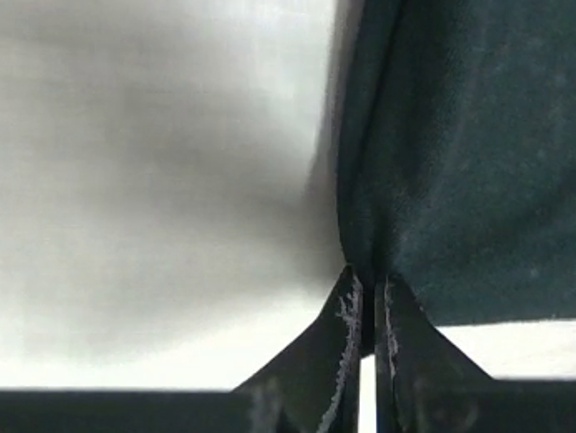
Question: Point 322,82 is how far from the camera?
Answer: 0.125 meters

Question: Which is farther out, point 323,268 or point 39,142?
Answer: Point 323,268

Question: Estimate the camera's range to point 188,247.
Answer: 0.135 meters

Question: Quick one: depth of point 425,235?
Answer: 0.144 meters

Question: From this vantage point, how far off is point 410,157?
Answer: 0.132 meters

